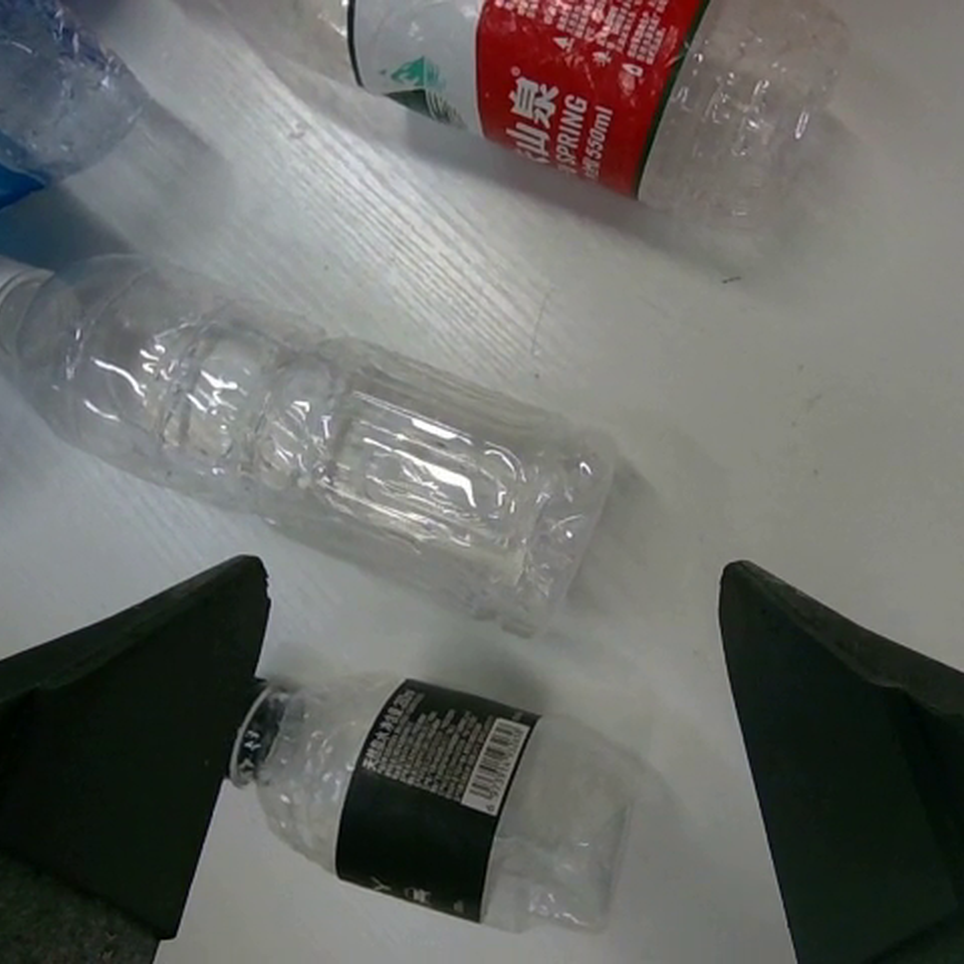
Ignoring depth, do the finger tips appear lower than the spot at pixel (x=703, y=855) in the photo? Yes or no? No.
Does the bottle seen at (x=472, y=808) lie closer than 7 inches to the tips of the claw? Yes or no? Yes.
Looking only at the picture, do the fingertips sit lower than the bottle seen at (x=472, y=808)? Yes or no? No.
